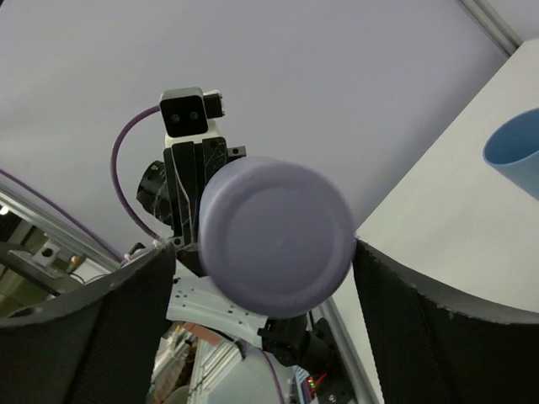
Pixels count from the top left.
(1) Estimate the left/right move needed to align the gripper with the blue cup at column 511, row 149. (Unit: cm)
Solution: 32.1 centimeters to the right.
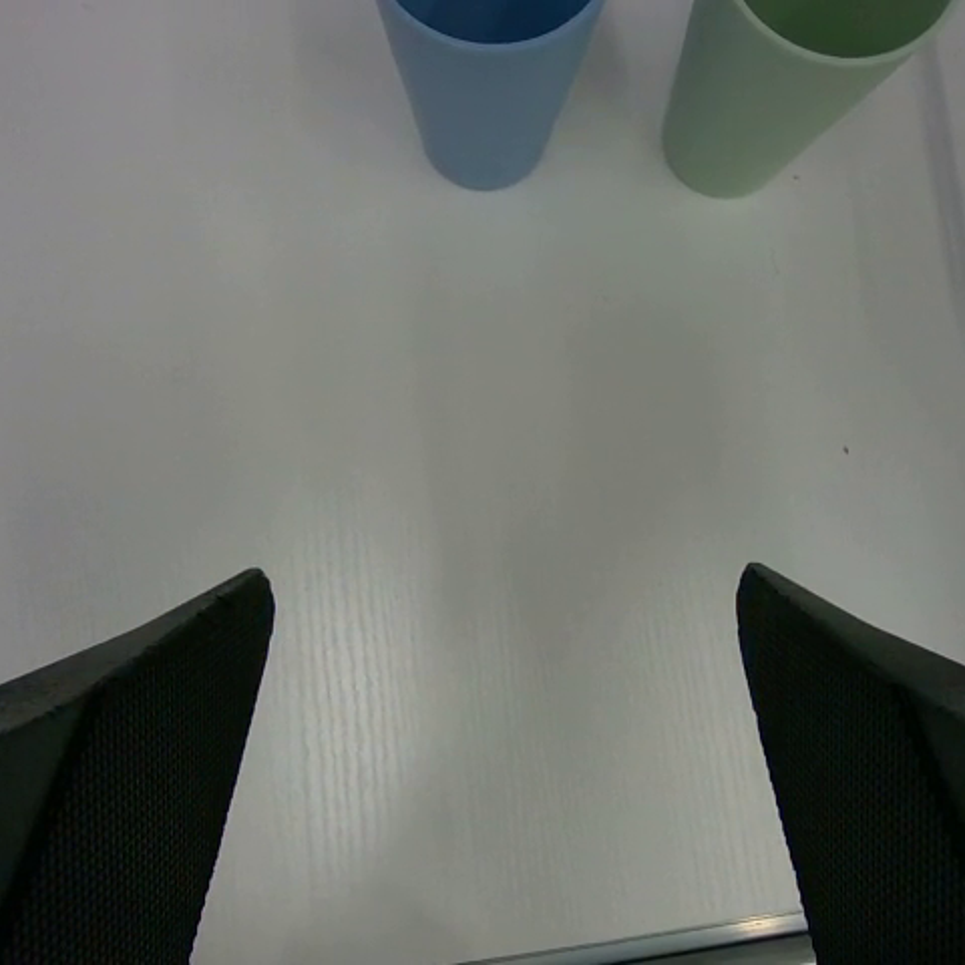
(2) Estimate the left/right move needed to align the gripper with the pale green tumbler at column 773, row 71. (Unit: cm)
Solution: 9.5 centimeters to the right.
